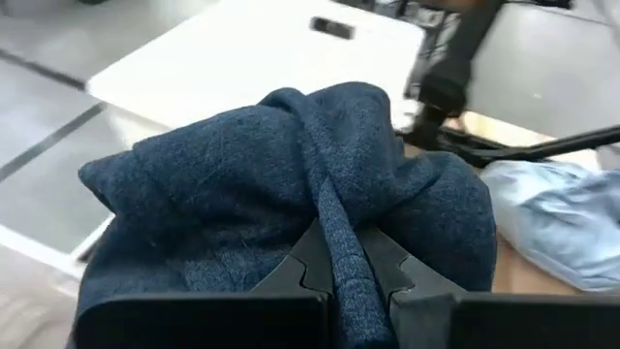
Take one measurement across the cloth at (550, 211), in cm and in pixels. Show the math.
Actual span ≈ 17.9 cm
Opposite edges: (550, 162), (550, 272)
Span in the image = 272 - 162 = 110 px
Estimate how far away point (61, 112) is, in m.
1.79
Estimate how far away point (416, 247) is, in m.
0.10
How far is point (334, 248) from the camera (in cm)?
7.8
